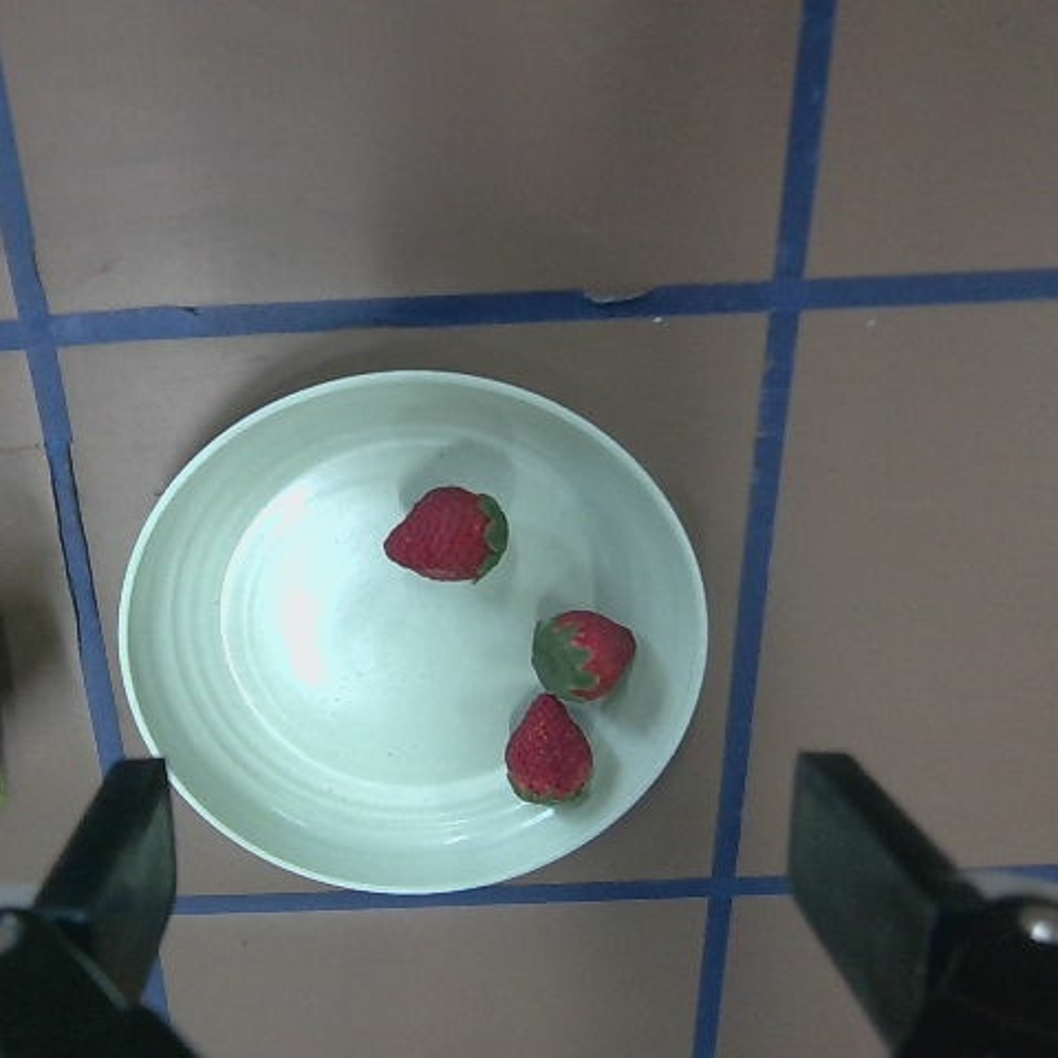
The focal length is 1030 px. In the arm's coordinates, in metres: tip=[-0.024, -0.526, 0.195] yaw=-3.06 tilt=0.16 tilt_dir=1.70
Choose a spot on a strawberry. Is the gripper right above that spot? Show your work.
Strawberry: pixel (448, 538)
Spot straight below the gripper: (447, 440)
Gap right in the image ≈ -0.001 m
Gap up in the image ≈ -0.024 m
Image right, in the arm's axes = (cos(yaw), sin(yaw)) = (cos(-3.06), sin(-3.06)) = (-0.997, -0.082)
Image up, in the arm's axes = (-sin(yaw), cos(yaw)) = (0.082, -0.997)
Move = gap right × image right + gap up × image up = -0.001 × (-0.997, -0.082) + (-0.024) × (0.082, -0.997) = (-0.001, 0.024) m
Target = tip + move = (-0.024, -0.526) + (-0.001, 0.024) = (-0.025, -0.502) m
Distance to move = √((-0.001)² + 0.024²) = 0.024 m
Lined up (within 0.02 m)? 0.024 ≥ 0.02, so no
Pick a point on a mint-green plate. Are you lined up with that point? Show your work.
Mint-green plate: pixel (327, 695)
Spot straight below the gripper: (447, 440)
Gap right in the image ≈ -0.044 m
Gap up in the image ≈ -0.098 m
Image right, in the arm's axes = (cos(yaw), sin(yaw)) = (cos(-3.06), sin(-3.06)) = (-0.997, -0.082)
Image up, in the arm's axes = (-sin(yaw), cos(yaw)) = (0.082, -0.997)
Move = gap right × image right + gap up × image up = -0.044 × (-0.997, -0.082) + (-0.098) × (0.082, -0.997) = (0.036, 0.101) m
Target = tip + move = (-0.024, -0.526) + (0.036, 0.101) = (0.012, -0.425) m
Distance to move = √(0.036² + 0.101²) = 0.107 m
Lined up (within 0.02 m)? 0.107 ≥ 0.02, so no
